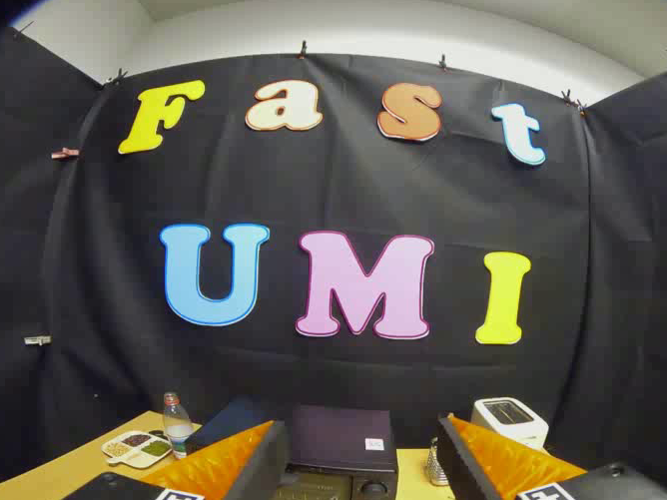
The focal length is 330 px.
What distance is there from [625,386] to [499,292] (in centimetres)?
59.6

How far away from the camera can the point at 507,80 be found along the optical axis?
99.0cm

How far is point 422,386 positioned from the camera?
814 mm

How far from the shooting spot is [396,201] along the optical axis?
905 mm

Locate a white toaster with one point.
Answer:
[510, 421]

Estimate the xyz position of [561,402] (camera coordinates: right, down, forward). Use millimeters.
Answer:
(791, 591, 813)

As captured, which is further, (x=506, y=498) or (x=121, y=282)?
(x=121, y=282)

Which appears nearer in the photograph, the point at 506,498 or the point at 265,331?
the point at 506,498

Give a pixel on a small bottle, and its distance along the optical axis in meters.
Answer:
(178, 423), 0.506 meters

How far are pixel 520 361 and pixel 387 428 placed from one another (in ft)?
1.94

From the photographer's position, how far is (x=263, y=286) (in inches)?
34.19

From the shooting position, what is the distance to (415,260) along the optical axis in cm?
87.8

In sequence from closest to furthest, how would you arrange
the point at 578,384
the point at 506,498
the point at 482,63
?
the point at 506,498, the point at 578,384, the point at 482,63

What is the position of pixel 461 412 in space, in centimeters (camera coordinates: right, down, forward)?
(37.3, 54.4, 79.6)

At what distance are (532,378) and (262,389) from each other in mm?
835

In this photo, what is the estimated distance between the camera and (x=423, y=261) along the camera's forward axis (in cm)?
87.7

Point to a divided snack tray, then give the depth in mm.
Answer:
(139,450), 542 mm

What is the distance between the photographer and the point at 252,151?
935 millimetres

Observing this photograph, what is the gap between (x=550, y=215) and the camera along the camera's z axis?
2.937 ft

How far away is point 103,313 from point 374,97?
46.44 inches

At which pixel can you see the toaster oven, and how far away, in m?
[337, 476], 0.352 m
